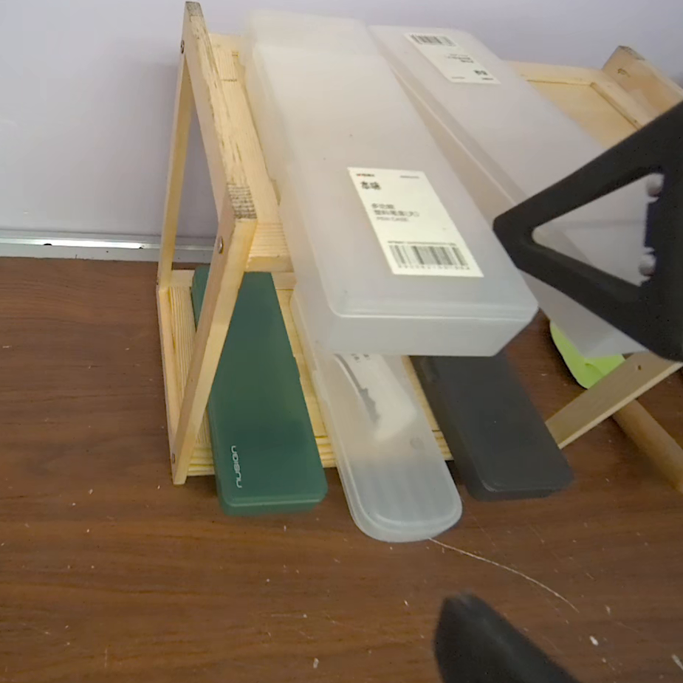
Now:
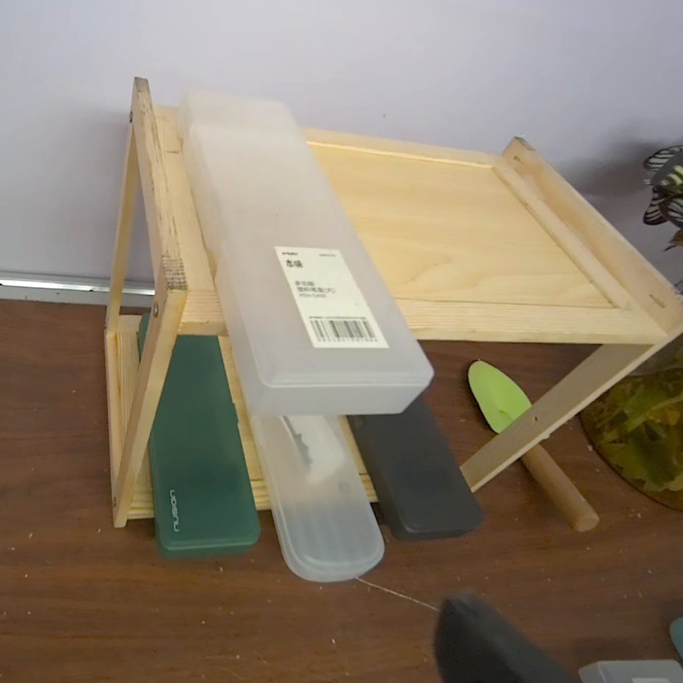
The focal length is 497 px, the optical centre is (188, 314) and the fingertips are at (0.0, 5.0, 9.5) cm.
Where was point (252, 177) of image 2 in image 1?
[322, 96]
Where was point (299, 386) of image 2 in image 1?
[376, 317]
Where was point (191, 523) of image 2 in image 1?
[254, 480]
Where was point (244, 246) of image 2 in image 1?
[312, 168]
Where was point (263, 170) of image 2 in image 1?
[331, 89]
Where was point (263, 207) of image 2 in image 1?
[335, 127]
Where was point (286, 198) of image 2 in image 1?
[361, 117]
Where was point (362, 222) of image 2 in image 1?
[447, 143]
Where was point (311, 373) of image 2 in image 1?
[391, 302]
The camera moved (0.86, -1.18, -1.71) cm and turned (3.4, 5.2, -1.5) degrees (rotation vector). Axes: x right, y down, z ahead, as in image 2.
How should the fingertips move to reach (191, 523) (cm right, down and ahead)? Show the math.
Match in image 1: (254, 480)
Lens distortion: small
Corrected for the turn = (254, 480) rotated by (-3.4, -5.2, 1.5) degrees = (205, 513)
Disparity in x = 205 − 191 = 14 px
Pixels from centre = 205 − 188 = 17 px
Depth = (focal length × move right − pixels from centre × move ahead) / disparity = (497 × 0.86 − 17 × (-1.71)) / 14 = (427.42 − (-29.07)) / 14 = 456.49 / 14 = 32.6 cm
Right of the camera ≈ 0.2 cm
Down from the camera ≈ 12.8 cm
Offset = (right, down, depth) − fingertips = (0.2, 12.8, 32.6) − (0.0, 5.0, 9.5) = (0.2, 7.8, 23.1) cm
Between the fingers? no
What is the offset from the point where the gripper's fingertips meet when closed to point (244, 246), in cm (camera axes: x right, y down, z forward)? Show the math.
Match in image 1: (312, 168)
Lens distortion: small, but non-square pixels can throw off triangulation
Depth ≈ 21.2 cm
Right of the camera ≈ 2.4 cm
Down from the camera ≈ -2.7 cm
Offset = (right, down, depth) − fingertips = (2.4, -2.7, 21.2) − (0.0, 5.0, 9.5) = (2.4, -7.7, 11.7) cm
Between the fingers? no
